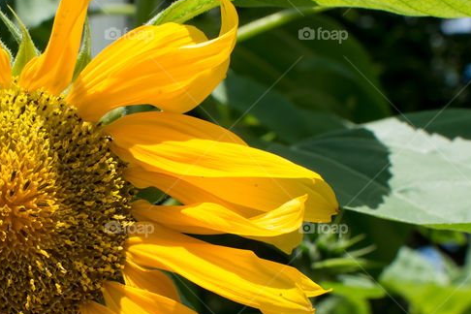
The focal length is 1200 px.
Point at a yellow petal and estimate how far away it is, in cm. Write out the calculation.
Pixel: (214, 164)
Edge pixels: (104, 129), (336, 204)
Apparent size = √((336 - 104)² + (204 - 129)²) = 244 px
Real size ≈ 9.6 cm
Depth = focal length × real size / apparent size = 1200 × 9.6 / 244 = 47.2 cm
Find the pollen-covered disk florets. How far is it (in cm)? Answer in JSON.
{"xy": [0, 210], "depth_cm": 47.3}
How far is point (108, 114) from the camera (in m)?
0.492
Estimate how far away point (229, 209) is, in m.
0.472
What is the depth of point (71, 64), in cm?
47.5
